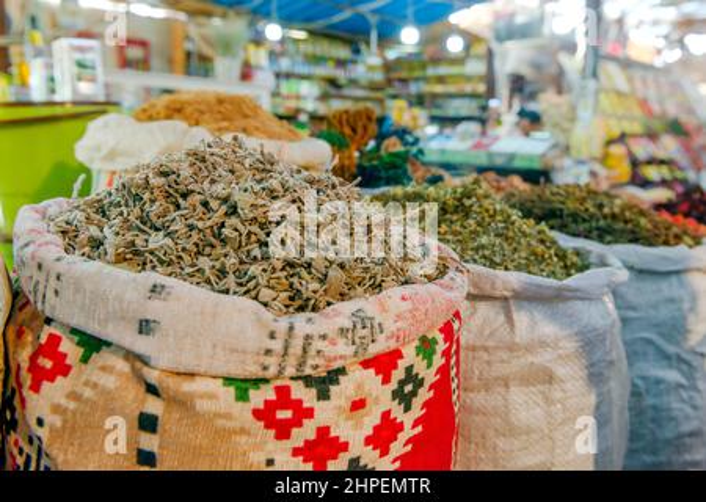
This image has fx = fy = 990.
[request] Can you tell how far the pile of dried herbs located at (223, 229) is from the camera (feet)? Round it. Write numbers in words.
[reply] four feet
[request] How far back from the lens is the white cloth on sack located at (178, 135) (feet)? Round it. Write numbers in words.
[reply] six feet
